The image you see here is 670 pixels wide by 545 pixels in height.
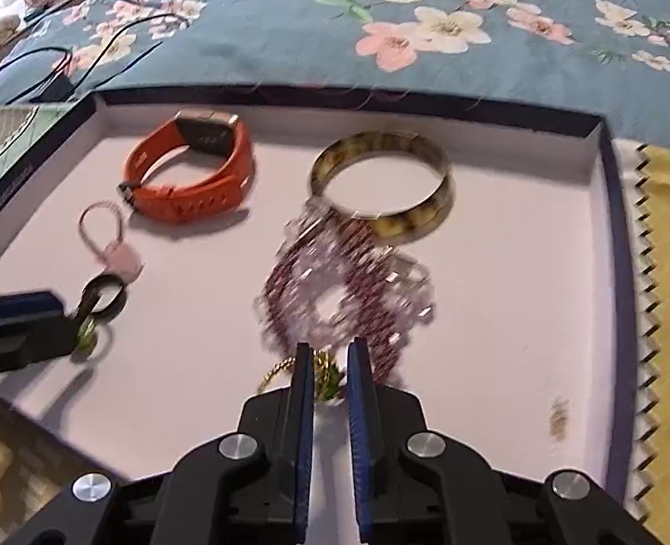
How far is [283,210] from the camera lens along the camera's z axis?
20.5cm

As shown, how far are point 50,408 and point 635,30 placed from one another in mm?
745

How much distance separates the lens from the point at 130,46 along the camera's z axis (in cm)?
68.3

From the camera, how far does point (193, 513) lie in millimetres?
64

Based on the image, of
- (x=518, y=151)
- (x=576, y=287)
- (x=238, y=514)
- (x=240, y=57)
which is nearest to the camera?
(x=238, y=514)

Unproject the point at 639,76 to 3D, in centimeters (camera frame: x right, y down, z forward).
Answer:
(31.9, -19.7, 38.2)

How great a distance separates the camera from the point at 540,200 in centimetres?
18.8

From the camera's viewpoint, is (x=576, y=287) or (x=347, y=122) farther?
(x=347, y=122)

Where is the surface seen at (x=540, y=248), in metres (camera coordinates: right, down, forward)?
(0.081, -0.009, 0.173)

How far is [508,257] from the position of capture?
0.566ft

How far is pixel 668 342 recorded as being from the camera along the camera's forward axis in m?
0.137

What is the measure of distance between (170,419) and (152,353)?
0.099 feet

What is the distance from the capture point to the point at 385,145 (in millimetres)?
219

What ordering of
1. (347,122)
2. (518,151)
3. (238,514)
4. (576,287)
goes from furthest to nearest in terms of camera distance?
(347,122) > (518,151) > (576,287) > (238,514)

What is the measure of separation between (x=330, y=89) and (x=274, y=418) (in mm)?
171

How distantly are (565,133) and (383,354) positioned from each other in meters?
0.128

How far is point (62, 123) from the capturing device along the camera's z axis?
0.248 metres

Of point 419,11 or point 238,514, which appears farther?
point 419,11

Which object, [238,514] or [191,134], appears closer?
[238,514]

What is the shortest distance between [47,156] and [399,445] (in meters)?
0.264

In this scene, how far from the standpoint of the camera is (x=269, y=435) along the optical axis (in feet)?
0.286

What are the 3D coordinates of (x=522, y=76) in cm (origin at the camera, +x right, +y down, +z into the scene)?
(17.0, -17.4, 37.5)

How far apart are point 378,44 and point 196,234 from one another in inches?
12.07
